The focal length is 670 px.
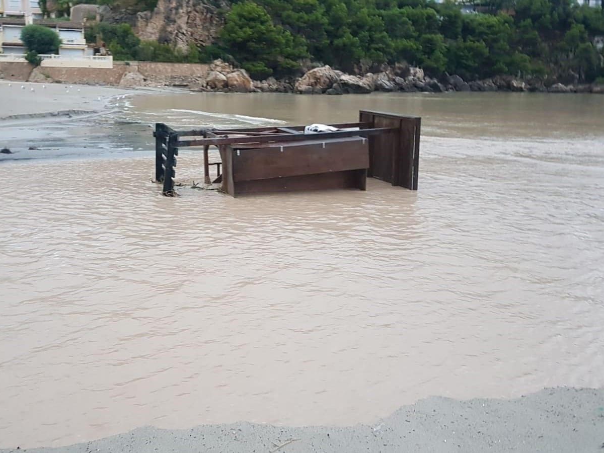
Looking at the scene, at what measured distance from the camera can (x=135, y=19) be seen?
243 feet

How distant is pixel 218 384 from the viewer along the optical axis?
15.3ft

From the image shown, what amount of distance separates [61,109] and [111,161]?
14949mm

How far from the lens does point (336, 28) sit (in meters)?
77.8

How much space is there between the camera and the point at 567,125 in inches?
1156

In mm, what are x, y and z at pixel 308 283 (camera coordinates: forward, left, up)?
(6854, -63, -579)

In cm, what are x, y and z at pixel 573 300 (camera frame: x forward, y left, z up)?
(667, -264, -72)

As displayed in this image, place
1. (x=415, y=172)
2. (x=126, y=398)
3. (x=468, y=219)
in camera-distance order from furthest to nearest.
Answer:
1. (x=415, y=172)
2. (x=468, y=219)
3. (x=126, y=398)

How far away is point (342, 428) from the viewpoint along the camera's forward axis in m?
4.11

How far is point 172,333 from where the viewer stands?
5464mm

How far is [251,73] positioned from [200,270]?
6306 centimetres

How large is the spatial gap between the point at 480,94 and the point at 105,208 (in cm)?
6555

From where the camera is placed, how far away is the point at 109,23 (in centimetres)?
7406

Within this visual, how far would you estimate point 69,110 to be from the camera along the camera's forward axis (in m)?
27.2

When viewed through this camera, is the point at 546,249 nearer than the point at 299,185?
Yes

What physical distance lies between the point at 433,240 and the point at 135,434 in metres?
5.57

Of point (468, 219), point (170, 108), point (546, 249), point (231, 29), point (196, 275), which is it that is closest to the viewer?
point (196, 275)

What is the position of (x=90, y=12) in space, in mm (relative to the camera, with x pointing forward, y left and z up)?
(77721, 24834, 25200)

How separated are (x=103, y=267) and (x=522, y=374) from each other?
4323 millimetres

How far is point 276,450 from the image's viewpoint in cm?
381

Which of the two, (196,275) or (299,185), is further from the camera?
(299,185)

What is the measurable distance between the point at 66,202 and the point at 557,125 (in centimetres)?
2454

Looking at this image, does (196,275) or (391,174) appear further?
(391,174)
